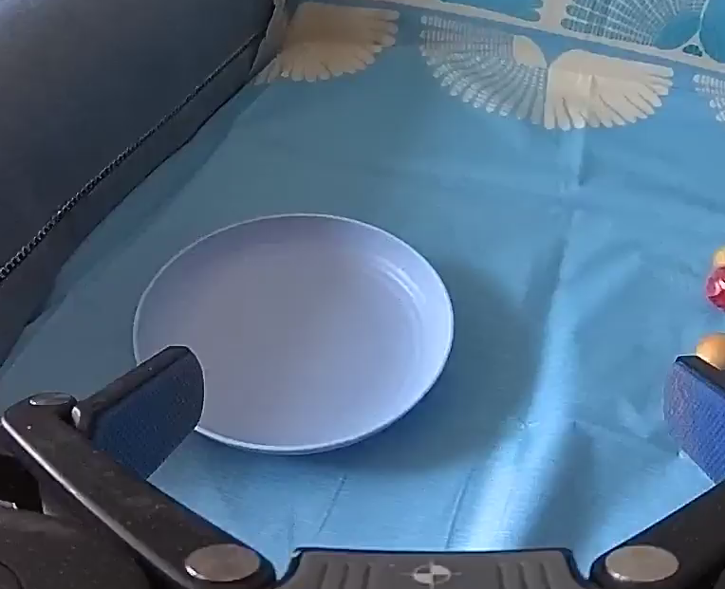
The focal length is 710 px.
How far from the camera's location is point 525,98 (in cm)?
65.7

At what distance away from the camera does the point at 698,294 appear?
18.50 inches

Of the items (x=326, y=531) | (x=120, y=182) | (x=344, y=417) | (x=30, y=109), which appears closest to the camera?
(x=326, y=531)

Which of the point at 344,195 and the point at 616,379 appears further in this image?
the point at 344,195

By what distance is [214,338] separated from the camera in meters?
0.450

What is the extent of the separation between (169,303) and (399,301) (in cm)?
15.2

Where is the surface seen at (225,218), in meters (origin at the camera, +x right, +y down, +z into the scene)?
(-0.104, -0.056, 0.530)

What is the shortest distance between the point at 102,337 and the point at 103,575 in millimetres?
408

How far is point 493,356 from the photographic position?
44.5 cm

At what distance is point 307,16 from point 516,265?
16.16 inches

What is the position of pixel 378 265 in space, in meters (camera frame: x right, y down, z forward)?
(0.011, -0.020, 0.487)

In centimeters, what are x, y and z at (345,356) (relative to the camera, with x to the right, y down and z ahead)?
(-1.1, 3.8, 44.0)

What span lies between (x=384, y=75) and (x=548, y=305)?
0.338m

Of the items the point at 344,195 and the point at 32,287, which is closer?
the point at 32,287

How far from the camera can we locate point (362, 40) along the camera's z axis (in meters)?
0.734

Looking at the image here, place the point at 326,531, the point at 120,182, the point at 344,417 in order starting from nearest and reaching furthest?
the point at 326,531, the point at 344,417, the point at 120,182

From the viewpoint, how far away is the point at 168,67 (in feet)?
1.899

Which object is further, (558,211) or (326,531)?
(558,211)

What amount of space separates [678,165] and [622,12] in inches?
7.92

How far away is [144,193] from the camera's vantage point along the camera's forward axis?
0.567 metres

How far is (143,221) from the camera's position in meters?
0.535

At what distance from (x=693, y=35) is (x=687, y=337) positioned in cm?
38.4

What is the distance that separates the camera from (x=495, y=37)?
0.709m
